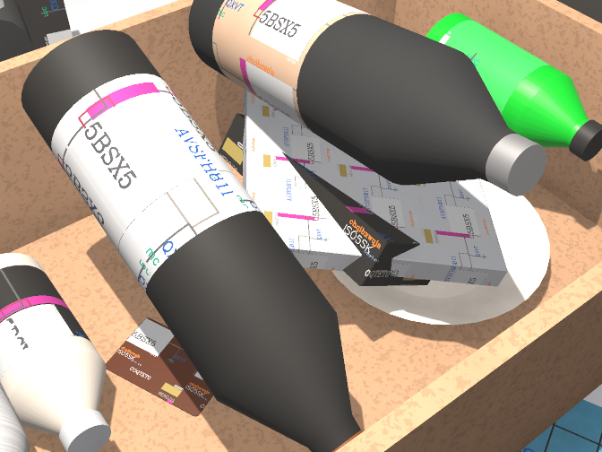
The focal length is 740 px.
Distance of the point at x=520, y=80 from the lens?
58.6cm

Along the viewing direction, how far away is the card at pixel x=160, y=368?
55.6cm

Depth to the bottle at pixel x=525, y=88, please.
58.2cm

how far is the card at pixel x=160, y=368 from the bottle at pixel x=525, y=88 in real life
35.6cm

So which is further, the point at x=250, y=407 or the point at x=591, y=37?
The point at x=591, y=37

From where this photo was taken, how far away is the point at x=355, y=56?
44.3cm

